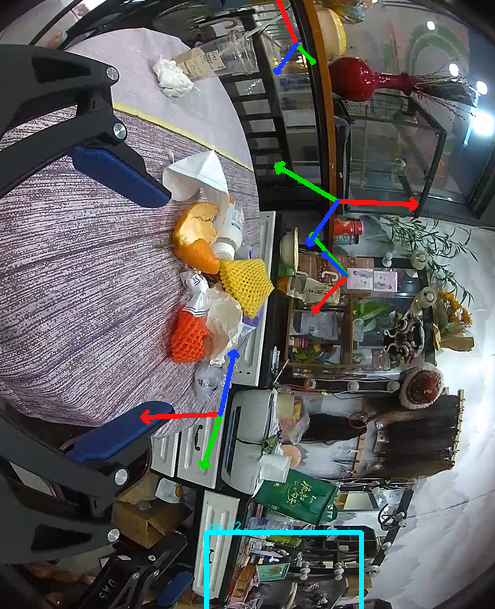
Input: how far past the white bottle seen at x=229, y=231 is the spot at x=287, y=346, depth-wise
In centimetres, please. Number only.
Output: 64.1
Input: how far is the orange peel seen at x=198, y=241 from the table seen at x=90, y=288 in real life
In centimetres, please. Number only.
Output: 15.4
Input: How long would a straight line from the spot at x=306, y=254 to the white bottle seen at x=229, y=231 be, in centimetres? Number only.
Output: 96.2
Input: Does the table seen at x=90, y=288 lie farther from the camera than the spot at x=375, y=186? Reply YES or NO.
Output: NO.
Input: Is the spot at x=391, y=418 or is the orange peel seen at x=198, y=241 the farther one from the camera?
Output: spot at x=391, y=418
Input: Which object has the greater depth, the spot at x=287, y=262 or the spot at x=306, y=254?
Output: spot at x=306, y=254
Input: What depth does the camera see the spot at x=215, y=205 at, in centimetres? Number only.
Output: 32.6
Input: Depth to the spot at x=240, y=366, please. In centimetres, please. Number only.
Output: 86.8
